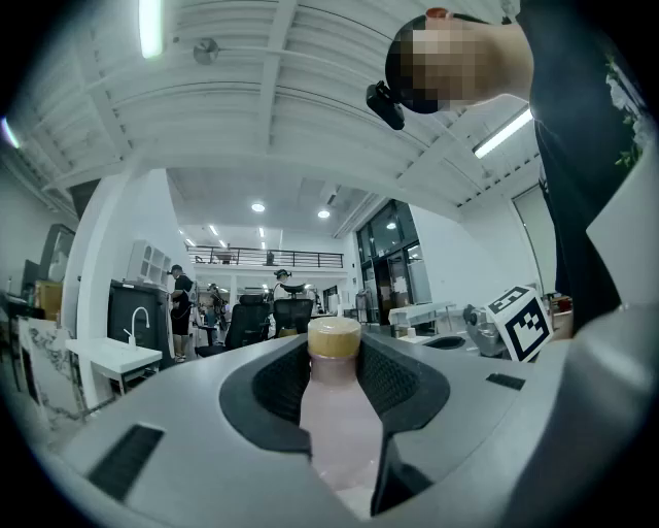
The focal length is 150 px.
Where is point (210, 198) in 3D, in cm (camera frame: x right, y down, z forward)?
(-510.4, -272.9, 534.4)

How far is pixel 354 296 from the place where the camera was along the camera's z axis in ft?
23.721

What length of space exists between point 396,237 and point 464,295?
3.080 metres

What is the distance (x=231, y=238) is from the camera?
7.175 m

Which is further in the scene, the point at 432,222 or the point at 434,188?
the point at 432,222

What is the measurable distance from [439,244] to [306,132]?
370.8cm

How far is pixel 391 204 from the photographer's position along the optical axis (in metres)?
5.479

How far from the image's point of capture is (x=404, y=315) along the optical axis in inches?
102.74

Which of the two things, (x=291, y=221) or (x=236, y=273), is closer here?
(x=236, y=273)

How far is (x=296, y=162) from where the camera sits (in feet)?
4.905

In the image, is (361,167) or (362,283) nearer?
(361,167)

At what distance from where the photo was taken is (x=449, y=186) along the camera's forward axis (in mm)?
2170

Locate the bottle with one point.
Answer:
[335, 414]

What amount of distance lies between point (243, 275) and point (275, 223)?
3054 millimetres

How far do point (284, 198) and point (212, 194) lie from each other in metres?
3.065

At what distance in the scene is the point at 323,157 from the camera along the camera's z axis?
5.284 ft

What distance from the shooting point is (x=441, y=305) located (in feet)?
8.870

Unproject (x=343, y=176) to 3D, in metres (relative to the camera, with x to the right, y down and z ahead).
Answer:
(0.152, -1.060, 1.769)
